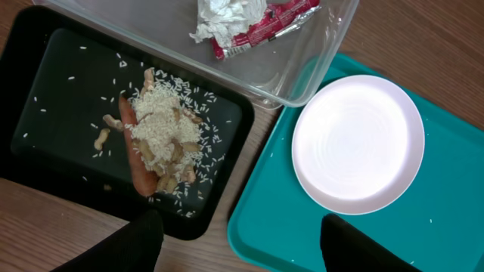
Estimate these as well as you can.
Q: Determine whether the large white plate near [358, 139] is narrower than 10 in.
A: Yes
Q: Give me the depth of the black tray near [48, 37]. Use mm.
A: Roughly 289 mm from the viewpoint.
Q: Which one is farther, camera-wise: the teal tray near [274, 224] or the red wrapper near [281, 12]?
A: It's the teal tray.
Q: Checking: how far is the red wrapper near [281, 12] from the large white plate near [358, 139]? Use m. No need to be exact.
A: Roughly 0.20 m.
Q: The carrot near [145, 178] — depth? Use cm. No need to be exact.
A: Estimated at 29 cm.
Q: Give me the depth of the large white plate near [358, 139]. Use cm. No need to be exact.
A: 34 cm or so.
